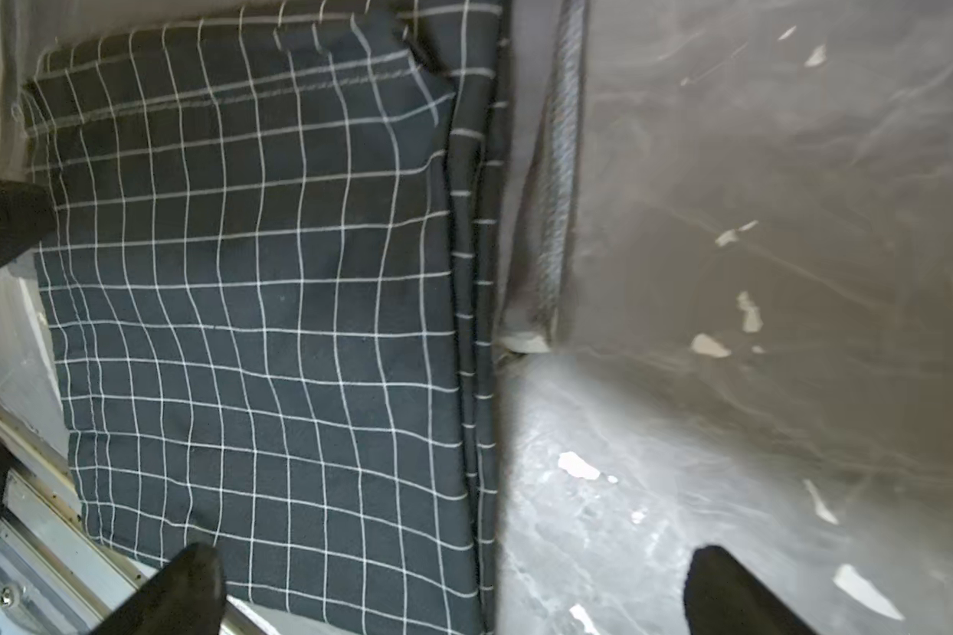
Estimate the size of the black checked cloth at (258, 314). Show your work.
Physical span ≈ 21.6 cm
Opposite edges: (250, 601), (268, 5)
Span in pixels = √((268 - 250)² + (601 - 5)²) = 596 px
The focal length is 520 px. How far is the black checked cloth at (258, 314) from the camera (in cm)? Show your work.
Distance = focal length × physical span / span in pixels = 520 × 21.6 / 596 = 18.8 cm
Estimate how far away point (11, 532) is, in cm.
28.7
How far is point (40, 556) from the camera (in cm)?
27.6
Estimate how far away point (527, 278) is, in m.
0.171
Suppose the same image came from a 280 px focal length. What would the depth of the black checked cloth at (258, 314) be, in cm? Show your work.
Distance = focal length × physical span / span in pixels = 280 × 21.6 / 596 = 10.1 cm
